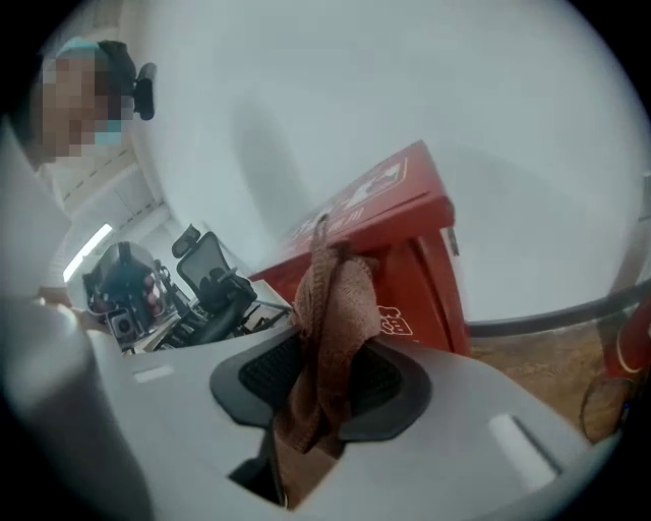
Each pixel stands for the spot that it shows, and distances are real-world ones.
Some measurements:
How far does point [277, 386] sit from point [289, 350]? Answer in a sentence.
I get 0.9 inches.

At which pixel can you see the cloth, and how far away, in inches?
[327, 306], 3.5 inches

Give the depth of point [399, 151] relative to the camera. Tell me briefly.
Roughly 7.4 inches from the viewpoint.

